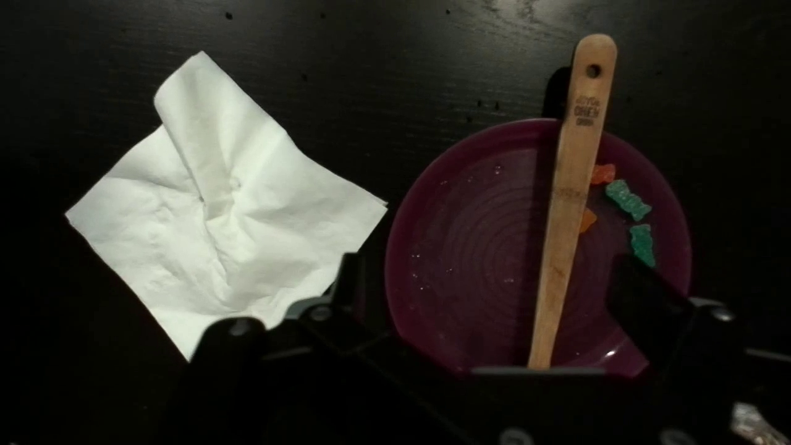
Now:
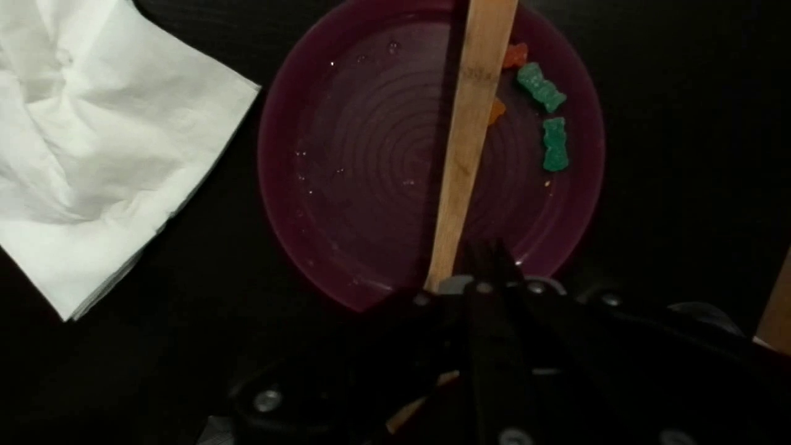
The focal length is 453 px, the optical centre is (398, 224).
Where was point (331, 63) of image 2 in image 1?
[445, 182]
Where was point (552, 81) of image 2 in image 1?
[638, 195]
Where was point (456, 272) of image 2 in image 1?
[553, 361]
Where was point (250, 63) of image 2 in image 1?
[378, 184]
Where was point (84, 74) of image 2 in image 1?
[250, 196]
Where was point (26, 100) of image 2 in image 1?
[206, 218]
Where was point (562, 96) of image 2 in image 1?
[648, 207]
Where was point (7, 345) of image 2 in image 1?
[155, 419]
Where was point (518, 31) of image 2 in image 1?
[604, 155]
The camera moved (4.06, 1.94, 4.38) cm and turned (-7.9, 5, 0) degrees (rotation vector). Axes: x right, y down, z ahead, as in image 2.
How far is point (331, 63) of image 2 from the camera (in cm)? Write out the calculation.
In image 1: (445, 182)
Lens distortion: small
Without the rotation = (445, 182) rotated by (7.9, -5, 0) degrees = (406, 118)
Disparity in x = 406 - 331 = 75 px
Pixels from centre = 406 - 398 = 8 px
Depth = (focal length · move right - pixels from centre · move ahead) / disparity = (453 · 4.06 - 8 · 4.38) / 75 = (1839.18 - 35.04) / 75 = 1804.14 / 75 = 24.1 cm
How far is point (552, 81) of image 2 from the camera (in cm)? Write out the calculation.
In image 1: (638, 195)
Lens distortion: small
Without the rotation = (638, 195) rotated by (7.9, -5, 0) degrees = (593, 134)
Disparity in y = 134 - 81 = 53 px
Pixels from centre = 134 - 224 = -90 px
Depth = (focal length · move down - pixels from centre · move ahead) / disparity = (453 · 1.94 - (-90) · 4.38) / 53 = (878.82 - (-394.2)) / 53 = 1273.02 / 53 = 24.0 cm
